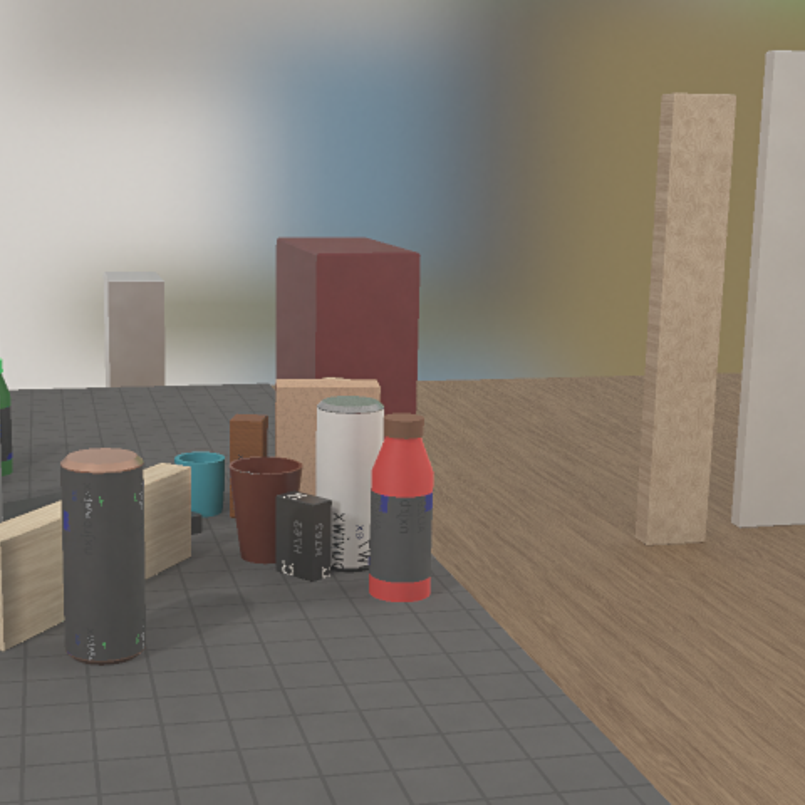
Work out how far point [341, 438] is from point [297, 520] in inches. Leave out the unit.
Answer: 3
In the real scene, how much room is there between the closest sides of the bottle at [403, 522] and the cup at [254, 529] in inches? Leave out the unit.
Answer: 3
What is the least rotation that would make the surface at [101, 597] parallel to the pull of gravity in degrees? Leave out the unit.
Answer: 0
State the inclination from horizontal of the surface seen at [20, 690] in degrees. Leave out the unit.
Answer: 0
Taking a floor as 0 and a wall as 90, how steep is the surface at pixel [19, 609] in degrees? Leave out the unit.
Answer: 90
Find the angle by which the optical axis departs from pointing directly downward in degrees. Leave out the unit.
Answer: 79
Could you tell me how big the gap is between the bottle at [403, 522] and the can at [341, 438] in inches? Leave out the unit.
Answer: 1
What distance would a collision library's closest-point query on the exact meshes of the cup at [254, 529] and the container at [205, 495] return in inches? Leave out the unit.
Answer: 4
